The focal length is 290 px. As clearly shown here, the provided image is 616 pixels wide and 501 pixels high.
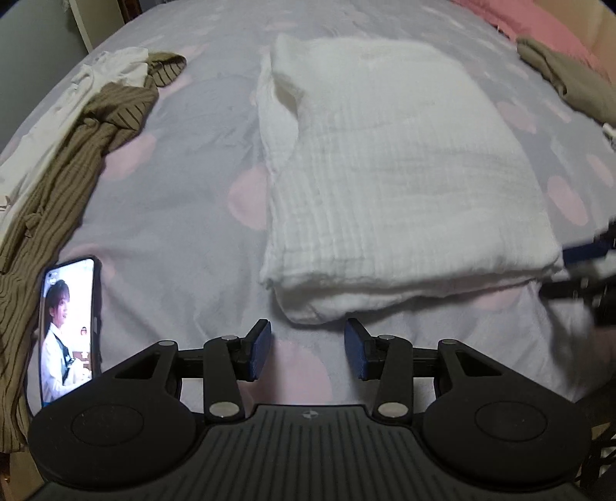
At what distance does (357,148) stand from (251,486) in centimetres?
18.8

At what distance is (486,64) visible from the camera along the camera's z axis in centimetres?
38.1

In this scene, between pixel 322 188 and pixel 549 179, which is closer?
pixel 322 188

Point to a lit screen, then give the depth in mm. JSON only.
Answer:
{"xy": [69, 328], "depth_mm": 159}

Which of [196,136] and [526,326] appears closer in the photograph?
[526,326]

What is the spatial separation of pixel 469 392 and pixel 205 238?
0.190 metres

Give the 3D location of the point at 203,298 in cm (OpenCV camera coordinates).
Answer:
(-7.1, 2.7, 18.1)

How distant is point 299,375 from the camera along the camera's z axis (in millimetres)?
163

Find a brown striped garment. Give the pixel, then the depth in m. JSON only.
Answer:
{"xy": [77, 162], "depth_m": 0.218}

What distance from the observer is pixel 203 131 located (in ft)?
0.841

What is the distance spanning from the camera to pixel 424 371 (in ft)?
0.306

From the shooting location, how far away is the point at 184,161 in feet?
0.779

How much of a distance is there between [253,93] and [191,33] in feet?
1.306

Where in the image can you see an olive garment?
(569, 80)

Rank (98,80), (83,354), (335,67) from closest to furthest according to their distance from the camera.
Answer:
(83,354) → (335,67) → (98,80)

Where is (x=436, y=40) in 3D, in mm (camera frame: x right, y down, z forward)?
(261, -449, 420)

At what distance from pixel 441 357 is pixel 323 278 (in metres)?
0.079

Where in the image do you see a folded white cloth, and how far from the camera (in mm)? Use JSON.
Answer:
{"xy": [385, 173], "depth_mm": 176}

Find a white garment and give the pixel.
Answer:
[57,115]

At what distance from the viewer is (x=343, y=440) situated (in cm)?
5.1

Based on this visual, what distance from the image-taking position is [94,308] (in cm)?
17.2

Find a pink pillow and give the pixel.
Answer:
[539, 23]

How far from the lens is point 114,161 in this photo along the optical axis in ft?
0.800
